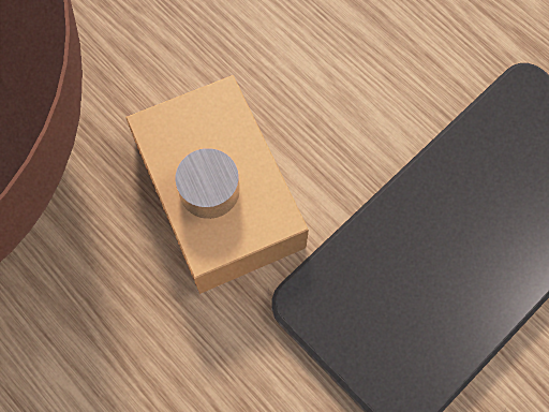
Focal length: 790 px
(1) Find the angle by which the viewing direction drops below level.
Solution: 70°
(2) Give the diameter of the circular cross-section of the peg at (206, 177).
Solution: 0.023 meters
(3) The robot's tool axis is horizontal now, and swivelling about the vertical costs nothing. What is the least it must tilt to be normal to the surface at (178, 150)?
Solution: 90°
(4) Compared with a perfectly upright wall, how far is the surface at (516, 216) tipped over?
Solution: 90°
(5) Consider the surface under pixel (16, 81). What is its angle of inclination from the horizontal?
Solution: 48°
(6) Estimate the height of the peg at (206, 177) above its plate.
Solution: 0.013 meters
